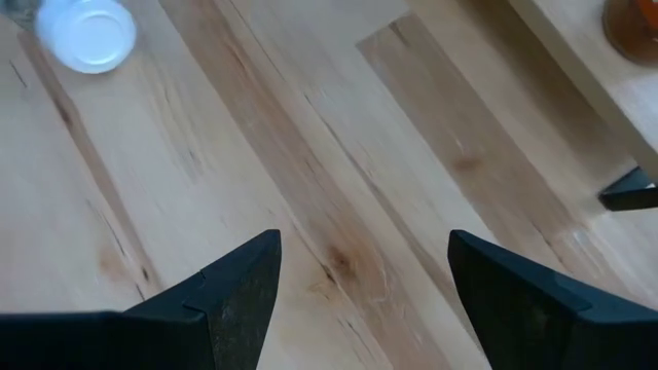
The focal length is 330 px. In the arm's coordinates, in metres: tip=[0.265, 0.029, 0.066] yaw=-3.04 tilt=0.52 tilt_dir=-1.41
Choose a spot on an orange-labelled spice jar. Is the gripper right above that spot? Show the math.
Orange-labelled spice jar: at (624, 32)
Spot straight below the gripper: (359, 241)
Gap right in the image ~ 0.117 m
Gap up in the image ~ 0.094 m
Image right, in the arm's axes = (cos(yaw), sin(yaw)) = (cos(-3.04), sin(-3.04)) = (-0.995, -0.101)
Image up, in the arm's axes = (-sin(yaw), cos(yaw)) = (0.101, -0.995)
Move = gap right * image right + gap up * image up = 0.117 * (-0.995, -0.101) + 0.094 * (0.101, -0.995) = (-0.107, -0.105) m
Target = tip + move = (0.265, 0.029) + (-0.107, -0.105) = (0.158, -0.076) m
Length of the move = sqrt((-0.107)**2 + (-0.105)**2) = 0.150 m
Lined up (within 0.02 m)? 0.150 >= 0.02, so no
